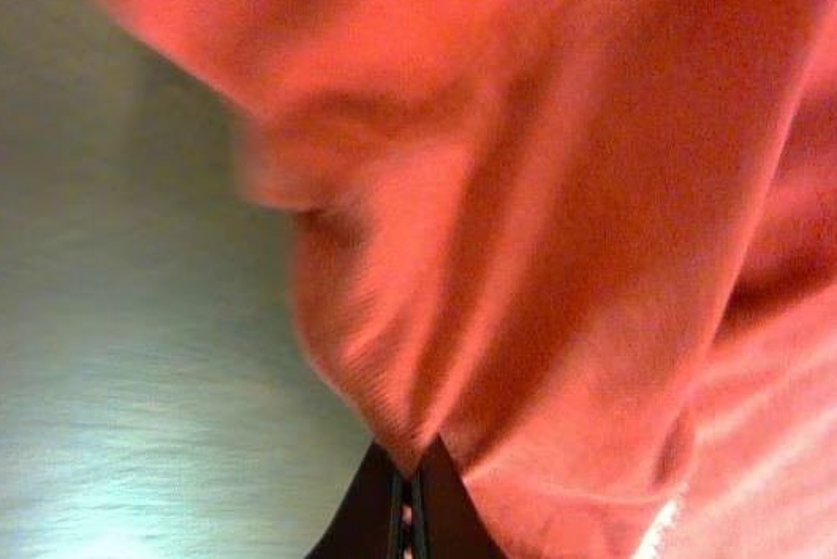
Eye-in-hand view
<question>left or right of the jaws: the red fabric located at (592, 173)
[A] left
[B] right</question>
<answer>[B] right</answer>
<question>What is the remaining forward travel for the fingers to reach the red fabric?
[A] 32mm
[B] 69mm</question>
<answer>[A] 32mm</answer>
